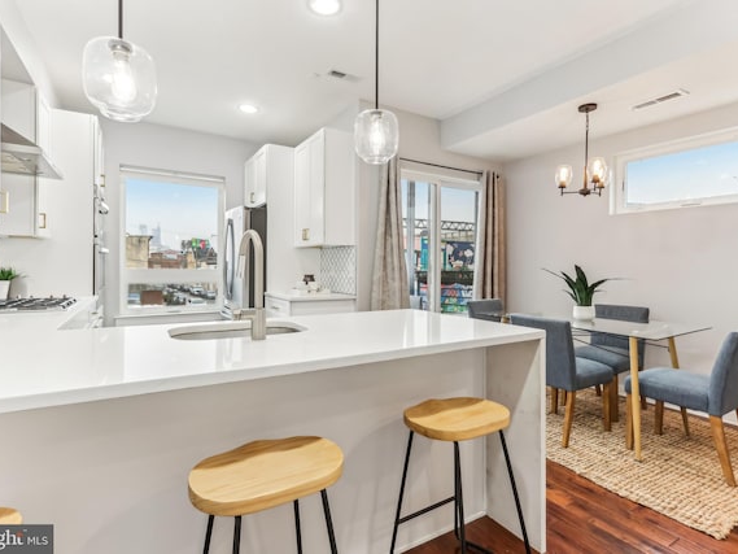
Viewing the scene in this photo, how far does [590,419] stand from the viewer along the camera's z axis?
3163 millimetres

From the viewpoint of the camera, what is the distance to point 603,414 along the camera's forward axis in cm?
304

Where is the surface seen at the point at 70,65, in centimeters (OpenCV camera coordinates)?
(-230, -163, 321)

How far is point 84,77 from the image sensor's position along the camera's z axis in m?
1.49

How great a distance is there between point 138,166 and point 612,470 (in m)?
4.91

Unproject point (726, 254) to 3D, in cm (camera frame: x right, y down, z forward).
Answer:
(279, -17, 311)

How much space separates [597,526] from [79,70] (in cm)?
462

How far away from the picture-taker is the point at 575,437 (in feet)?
9.30

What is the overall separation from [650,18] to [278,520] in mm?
3346

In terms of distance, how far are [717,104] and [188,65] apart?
4.07 m

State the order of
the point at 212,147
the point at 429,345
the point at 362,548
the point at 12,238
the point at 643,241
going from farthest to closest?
the point at 212,147, the point at 643,241, the point at 12,238, the point at 362,548, the point at 429,345

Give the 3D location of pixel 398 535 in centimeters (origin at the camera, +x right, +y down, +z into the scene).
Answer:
(13, 110, 174)

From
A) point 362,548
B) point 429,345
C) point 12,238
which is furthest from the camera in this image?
point 12,238

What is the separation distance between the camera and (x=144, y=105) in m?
1.60

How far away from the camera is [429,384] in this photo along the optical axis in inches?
71.1

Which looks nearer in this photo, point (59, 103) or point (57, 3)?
point (57, 3)

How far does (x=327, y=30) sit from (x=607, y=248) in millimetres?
3150

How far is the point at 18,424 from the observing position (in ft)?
3.64

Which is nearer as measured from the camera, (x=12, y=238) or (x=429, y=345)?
(x=429, y=345)

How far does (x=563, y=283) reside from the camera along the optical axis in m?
4.29

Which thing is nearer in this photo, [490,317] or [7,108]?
[7,108]

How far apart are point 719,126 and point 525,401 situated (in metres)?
3.04

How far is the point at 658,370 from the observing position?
267cm
